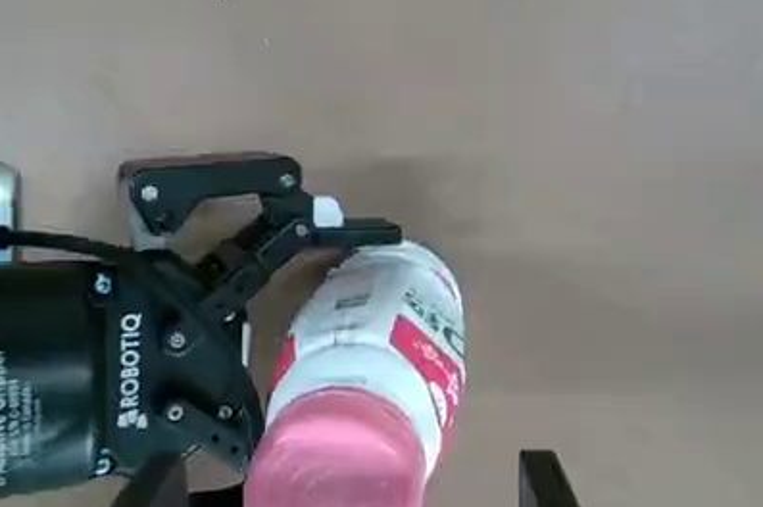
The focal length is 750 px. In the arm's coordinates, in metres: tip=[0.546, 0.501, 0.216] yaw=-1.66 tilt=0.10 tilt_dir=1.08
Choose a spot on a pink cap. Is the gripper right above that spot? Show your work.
Pink cap: pixel (333, 494)
Where the gripper would land: (360, 465)
Gap right in the picture ~ -0.006 m
Gap up in the picture ~ -0.006 m
Picture right, in the arm's axes = (cos(yaw), sin(yaw)) = (cos(-1.66), sin(-1.66)) = (-0.089, -0.996)
Picture up, in the arm's axes = (-sin(yaw), cos(yaw)) = (0.996, -0.089)
Move = gap right * picture right + gap up * picture up = -0.006 * (-0.089, -0.996) + (-0.006) * (0.996, -0.089) = (-0.005, 0.007) m
Goal = tip + move = (0.546, 0.501) + (-0.005, 0.007) = (0.541, 0.508) m
Length of the move = sqrt((-0.005)**2 + 0.007**2) = 0.009 m
Lined up (within 0.02 m)? 0.009 < 0.02, so yes
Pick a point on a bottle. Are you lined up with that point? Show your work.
Bottle: pixel (368, 385)
Where the gripper would land: (360, 465)
Gap right in the picture ~ -0.001 m
Gap up in the picture ~ 0.011 m
Picture right, in the arm's axes = (cos(yaw), sin(yaw)) = (cos(-1.66), sin(-1.66)) = (-0.089, -0.996)
Picture up, in the arm's axes = (-sin(yaw), cos(yaw)) = (0.996, -0.089)
Move = gap right * picture right + gap up * picture up = -0.001 * (-0.089, -0.996) + 0.011 * (0.996, -0.089) = (0.011, 0.000) m
Goal = tip + move = (0.546, 0.501) + (0.011, 0.000) = (0.557, 0.501) m
Length of the move = sqrt(0.011**2 + 0.000**2) = 0.011 m
Lined up (within 0.02 m)? 0.011 < 0.02, so yes
